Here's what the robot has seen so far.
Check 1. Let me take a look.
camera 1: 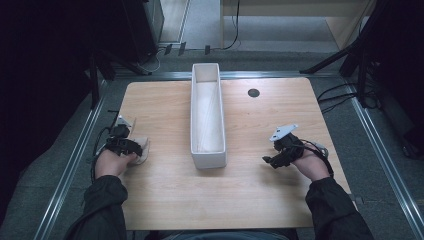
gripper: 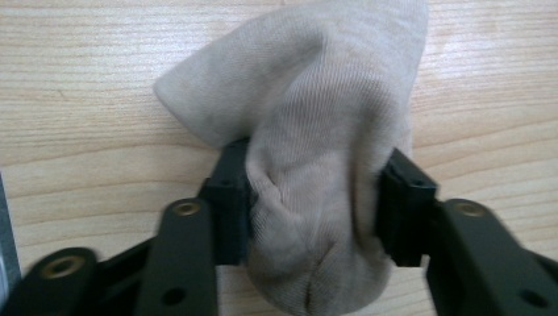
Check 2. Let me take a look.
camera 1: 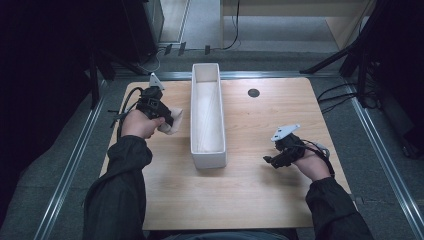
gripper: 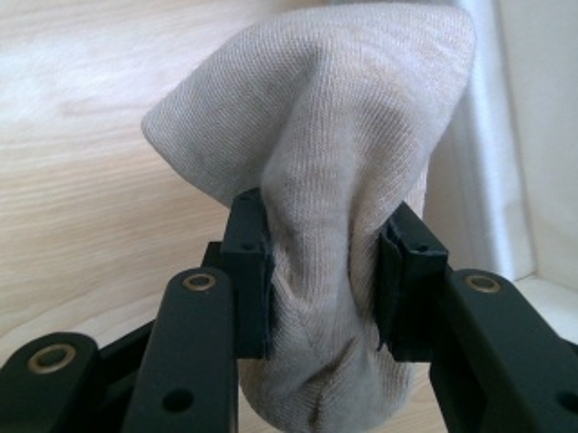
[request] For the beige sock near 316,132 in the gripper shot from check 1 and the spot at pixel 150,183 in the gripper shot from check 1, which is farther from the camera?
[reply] the spot at pixel 150,183 in the gripper shot from check 1
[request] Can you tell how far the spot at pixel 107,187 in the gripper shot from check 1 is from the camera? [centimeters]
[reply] approximately 10.5 centimeters
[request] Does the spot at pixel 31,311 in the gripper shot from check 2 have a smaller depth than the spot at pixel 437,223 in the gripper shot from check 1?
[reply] no
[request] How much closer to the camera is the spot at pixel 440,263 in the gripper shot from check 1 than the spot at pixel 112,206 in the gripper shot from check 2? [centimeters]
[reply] 13.2 centimeters
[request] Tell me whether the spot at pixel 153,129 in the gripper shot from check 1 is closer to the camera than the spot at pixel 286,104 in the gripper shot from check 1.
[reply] no
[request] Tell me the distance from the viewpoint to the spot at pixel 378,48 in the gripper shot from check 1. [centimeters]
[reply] approximately 8.1 centimeters
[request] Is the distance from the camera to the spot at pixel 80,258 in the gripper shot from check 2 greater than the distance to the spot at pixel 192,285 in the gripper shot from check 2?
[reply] yes
